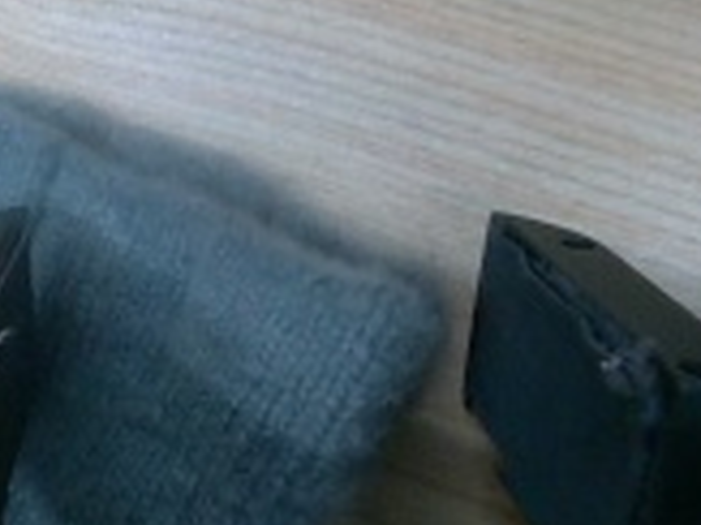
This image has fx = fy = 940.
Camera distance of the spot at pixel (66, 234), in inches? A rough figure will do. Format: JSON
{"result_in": 4}

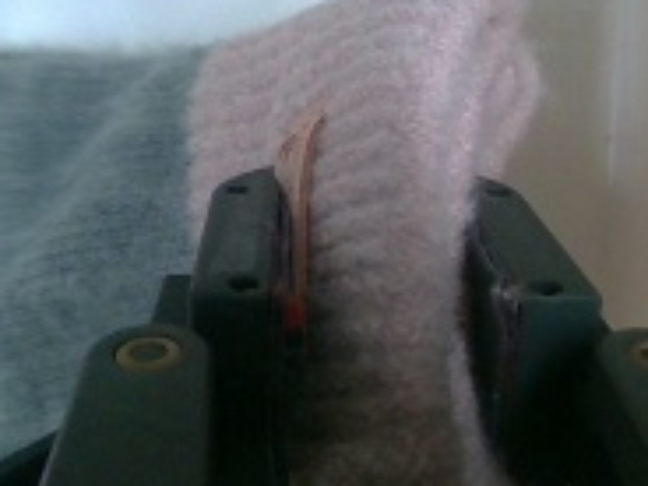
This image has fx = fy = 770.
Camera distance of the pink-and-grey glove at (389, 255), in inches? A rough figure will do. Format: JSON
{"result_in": 4}

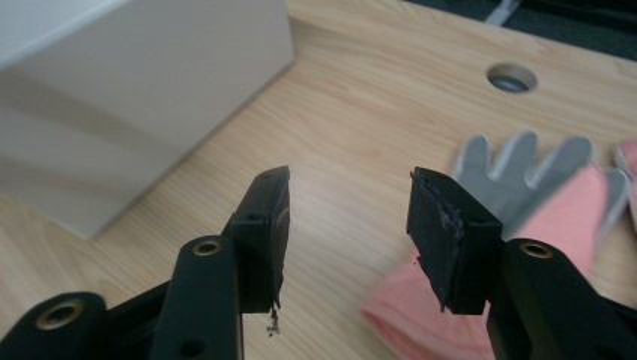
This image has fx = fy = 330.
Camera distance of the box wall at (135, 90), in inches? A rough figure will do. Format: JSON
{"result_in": 10}

